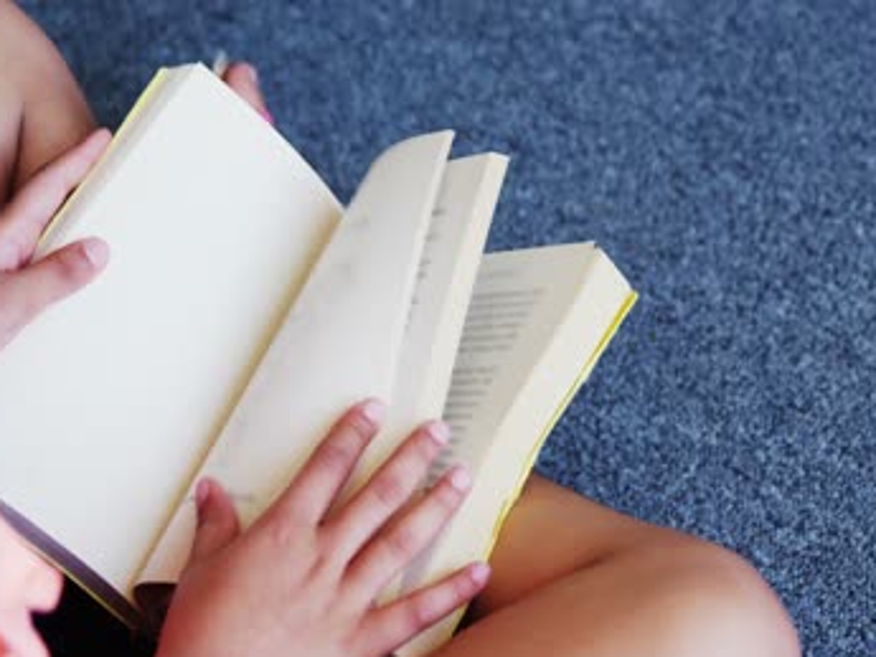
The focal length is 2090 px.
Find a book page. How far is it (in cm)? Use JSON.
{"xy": [326, 346], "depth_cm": 71.0}
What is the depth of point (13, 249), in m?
0.724
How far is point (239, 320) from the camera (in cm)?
73.7
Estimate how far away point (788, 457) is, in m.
0.907
